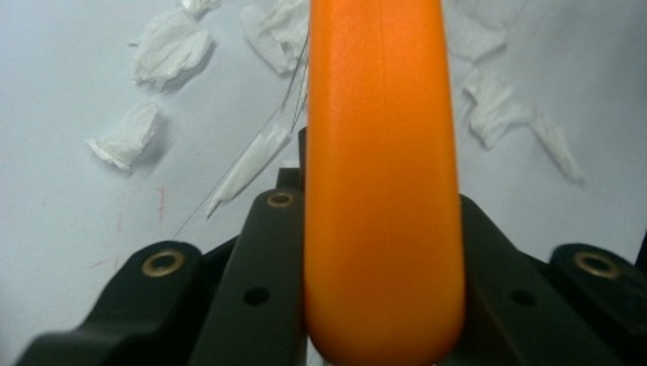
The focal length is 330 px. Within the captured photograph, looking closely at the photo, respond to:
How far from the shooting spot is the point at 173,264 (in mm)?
67

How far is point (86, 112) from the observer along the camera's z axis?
7.91 inches

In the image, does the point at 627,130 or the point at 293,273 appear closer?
the point at 293,273

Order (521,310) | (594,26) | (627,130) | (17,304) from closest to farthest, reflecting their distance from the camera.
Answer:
(521,310) → (17,304) → (627,130) → (594,26)

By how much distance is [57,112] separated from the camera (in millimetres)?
202

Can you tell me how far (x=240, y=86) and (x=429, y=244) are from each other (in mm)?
174

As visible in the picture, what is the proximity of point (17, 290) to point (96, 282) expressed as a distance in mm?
40

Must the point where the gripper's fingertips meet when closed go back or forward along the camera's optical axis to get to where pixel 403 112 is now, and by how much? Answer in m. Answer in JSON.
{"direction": "back", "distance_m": 0.043}

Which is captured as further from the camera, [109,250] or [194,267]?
[109,250]

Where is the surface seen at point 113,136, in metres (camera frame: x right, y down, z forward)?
(-0.123, -0.028, 0.193)

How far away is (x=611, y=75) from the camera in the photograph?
200 millimetres

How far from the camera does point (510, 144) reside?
0.608 ft

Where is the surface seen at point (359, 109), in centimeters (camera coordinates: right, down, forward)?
(0.7, -1.5, 6.5)

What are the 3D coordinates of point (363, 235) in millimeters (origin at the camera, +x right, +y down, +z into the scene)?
(7, 10, 61)

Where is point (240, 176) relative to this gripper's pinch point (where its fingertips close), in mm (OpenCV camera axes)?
(-51, 1, 76)

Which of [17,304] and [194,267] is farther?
[17,304]

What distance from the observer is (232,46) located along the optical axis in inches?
8.40

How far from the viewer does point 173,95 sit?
20.3 centimetres

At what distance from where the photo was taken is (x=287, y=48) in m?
0.21

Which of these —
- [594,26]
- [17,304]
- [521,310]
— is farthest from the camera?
[594,26]

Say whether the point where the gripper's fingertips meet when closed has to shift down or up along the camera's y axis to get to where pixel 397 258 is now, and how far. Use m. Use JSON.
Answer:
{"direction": "down", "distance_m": 0.018}

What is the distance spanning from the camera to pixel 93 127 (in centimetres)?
19.7

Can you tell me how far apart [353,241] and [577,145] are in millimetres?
187

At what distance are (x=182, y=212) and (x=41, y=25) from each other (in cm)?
17.7

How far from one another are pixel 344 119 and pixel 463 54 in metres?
0.18

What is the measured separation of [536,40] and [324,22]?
203mm

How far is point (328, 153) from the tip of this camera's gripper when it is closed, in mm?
43
